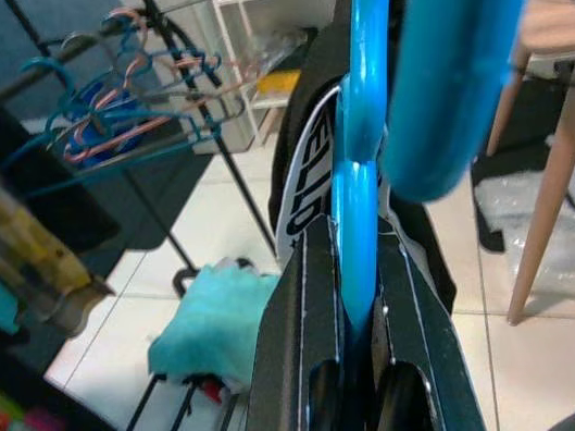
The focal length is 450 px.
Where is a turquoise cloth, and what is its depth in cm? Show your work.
Location: (211, 335)
Edge pixels: (197, 374), (226, 268)
Apparent size = sqrt((226 - 197)^2 + (374 - 268)^2) = 110 px
Actual size ≈ 25.0 cm
Depth = focal length * actual size / apparent size = 450 * 25.0 / 110 = 102.3 cm
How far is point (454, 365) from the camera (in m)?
0.066
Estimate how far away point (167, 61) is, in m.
0.751
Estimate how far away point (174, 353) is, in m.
0.905
